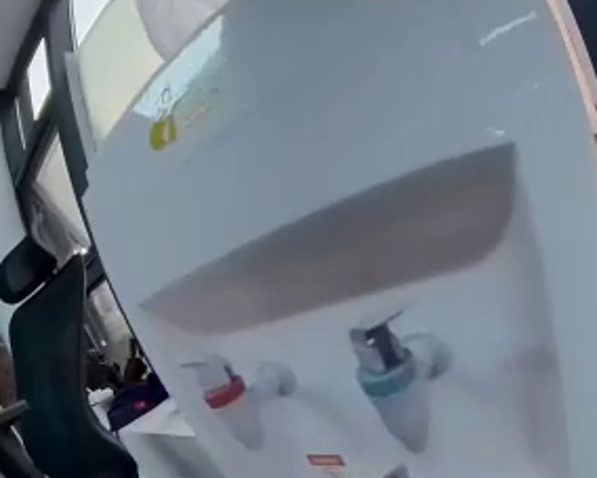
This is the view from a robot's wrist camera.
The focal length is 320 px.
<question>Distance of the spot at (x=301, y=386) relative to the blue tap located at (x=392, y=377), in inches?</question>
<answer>The spot at (x=301, y=386) lies at a distance from the blue tap located at (x=392, y=377) of about 4.2 in.</answer>
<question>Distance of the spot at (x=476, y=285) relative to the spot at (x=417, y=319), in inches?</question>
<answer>The spot at (x=476, y=285) lies at a distance from the spot at (x=417, y=319) of about 1.4 in.</answer>
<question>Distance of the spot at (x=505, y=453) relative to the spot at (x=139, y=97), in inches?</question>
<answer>The spot at (x=505, y=453) lies at a distance from the spot at (x=139, y=97) of about 11.1 in.</answer>
